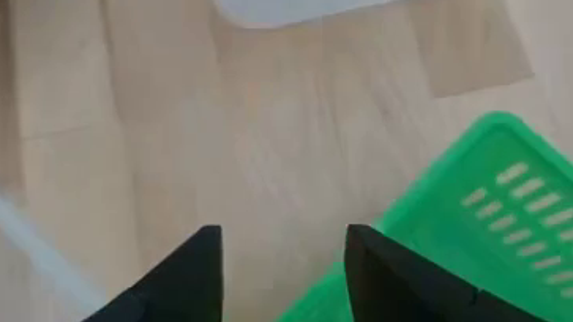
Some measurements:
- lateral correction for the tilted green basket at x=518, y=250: right
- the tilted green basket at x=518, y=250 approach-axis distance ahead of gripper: 6.8 cm
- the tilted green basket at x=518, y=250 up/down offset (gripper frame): 4.2 cm down
